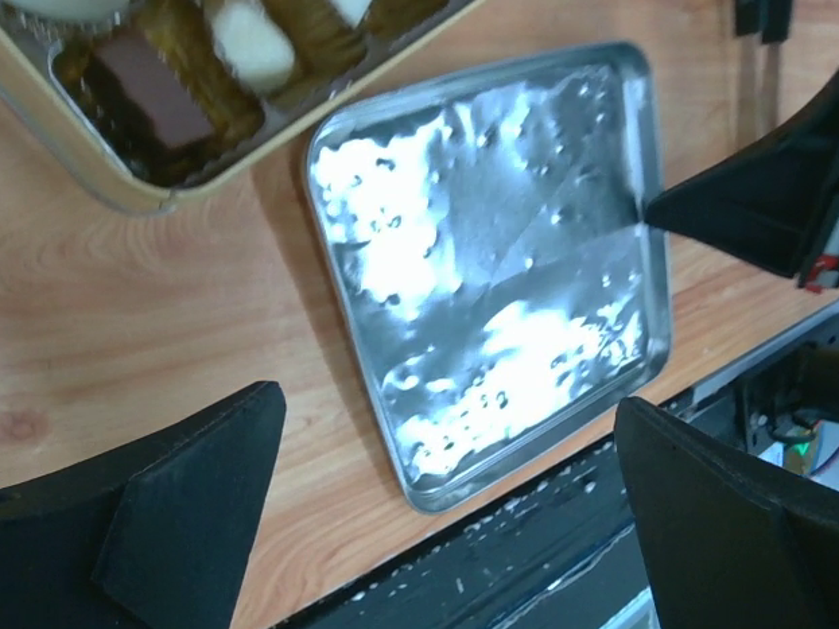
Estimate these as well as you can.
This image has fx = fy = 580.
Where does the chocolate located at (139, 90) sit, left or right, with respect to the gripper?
Left.
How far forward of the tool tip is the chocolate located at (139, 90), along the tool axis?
7.1 centimeters.
